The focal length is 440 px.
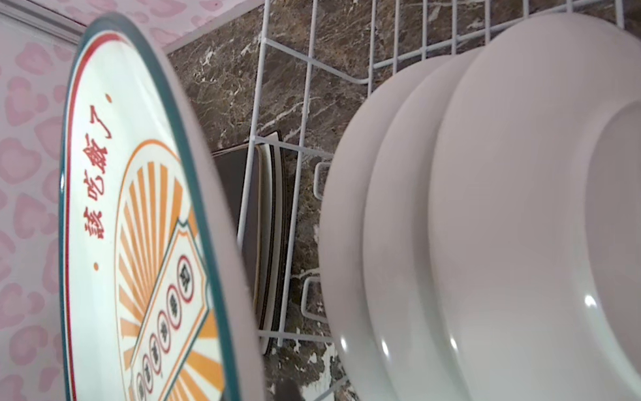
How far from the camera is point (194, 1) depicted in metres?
0.629

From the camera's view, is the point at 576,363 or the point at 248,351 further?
the point at 576,363

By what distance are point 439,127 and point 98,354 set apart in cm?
18.3

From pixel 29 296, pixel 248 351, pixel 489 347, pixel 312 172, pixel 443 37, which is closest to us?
pixel 248 351

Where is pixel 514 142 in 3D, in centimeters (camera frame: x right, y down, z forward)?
(6.8, -2.1, 16.9)

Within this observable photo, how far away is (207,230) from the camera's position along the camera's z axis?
0.069 metres

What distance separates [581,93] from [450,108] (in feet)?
0.160

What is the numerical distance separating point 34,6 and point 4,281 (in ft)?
1.404

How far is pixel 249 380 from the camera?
6.7cm

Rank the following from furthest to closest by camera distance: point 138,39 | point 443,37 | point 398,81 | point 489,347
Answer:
1. point 443,37
2. point 398,81
3. point 489,347
4. point 138,39

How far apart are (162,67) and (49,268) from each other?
2.510 feet

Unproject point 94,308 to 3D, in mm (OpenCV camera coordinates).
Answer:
(-111, 49, 206)

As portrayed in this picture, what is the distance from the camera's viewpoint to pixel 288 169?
0.479 metres

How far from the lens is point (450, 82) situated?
0.628 feet

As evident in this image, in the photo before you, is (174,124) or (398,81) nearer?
(174,124)

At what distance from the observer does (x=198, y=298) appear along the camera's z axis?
0.126 meters

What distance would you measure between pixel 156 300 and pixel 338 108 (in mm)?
328

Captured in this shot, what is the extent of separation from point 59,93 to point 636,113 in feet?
2.618

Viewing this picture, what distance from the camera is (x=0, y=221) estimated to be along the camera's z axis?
25.37 inches

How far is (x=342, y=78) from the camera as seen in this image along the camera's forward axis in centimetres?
45.1

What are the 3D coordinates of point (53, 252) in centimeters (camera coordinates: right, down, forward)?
(-46.2, 8.4, 70.6)

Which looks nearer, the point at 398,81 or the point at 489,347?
the point at 489,347

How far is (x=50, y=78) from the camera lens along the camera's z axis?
695mm
